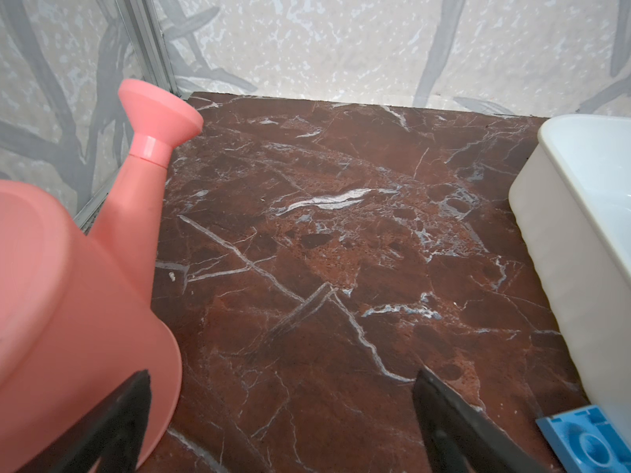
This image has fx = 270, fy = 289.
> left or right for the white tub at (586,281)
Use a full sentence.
With respect to the fingers, the white tub at (586,281) is located on the right.
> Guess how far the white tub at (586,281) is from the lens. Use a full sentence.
The distance from the camera to the white tub at (586,281) is 0.153 metres.
